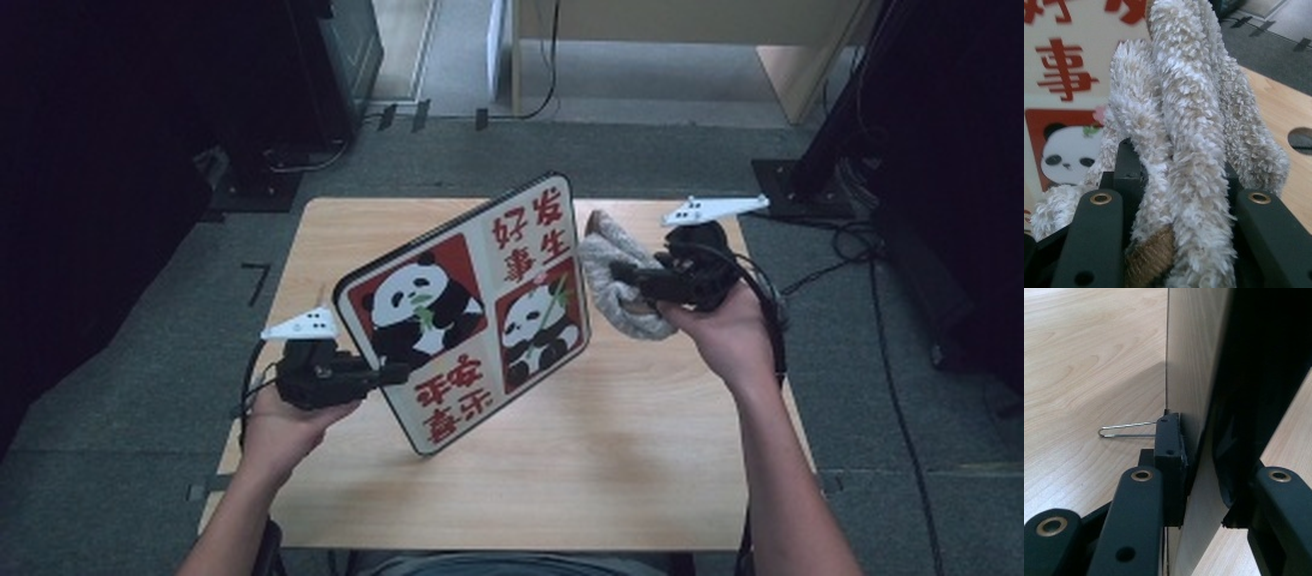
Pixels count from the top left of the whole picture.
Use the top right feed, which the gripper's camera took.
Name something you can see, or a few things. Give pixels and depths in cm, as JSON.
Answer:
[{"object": "cloth", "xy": [1190, 138], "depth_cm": 8.0}]

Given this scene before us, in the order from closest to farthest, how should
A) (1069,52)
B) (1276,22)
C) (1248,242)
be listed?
1. (1248,242)
2. (1069,52)
3. (1276,22)

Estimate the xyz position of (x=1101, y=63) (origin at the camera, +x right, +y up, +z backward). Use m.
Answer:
(-0.044, 0.054, -0.169)

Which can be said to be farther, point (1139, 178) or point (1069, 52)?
point (1069, 52)

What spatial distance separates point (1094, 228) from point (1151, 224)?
1.9cm

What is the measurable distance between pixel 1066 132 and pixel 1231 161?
0.151 metres

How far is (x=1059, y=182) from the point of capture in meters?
0.250

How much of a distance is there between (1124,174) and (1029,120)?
16.2 cm

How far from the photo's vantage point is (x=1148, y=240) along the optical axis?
0.239 feet

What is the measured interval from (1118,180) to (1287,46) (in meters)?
1.696

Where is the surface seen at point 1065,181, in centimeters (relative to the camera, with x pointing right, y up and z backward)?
(-10.1, -3.7, -24.8)

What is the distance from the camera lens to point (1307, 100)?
0.429 metres

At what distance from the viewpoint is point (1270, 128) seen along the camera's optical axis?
398 mm

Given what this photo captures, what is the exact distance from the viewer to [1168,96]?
0.286 ft

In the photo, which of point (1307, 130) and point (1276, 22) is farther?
point (1276, 22)

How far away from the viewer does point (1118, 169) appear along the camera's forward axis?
0.083 metres

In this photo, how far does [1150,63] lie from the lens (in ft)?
0.324

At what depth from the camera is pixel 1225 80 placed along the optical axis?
11.3 cm
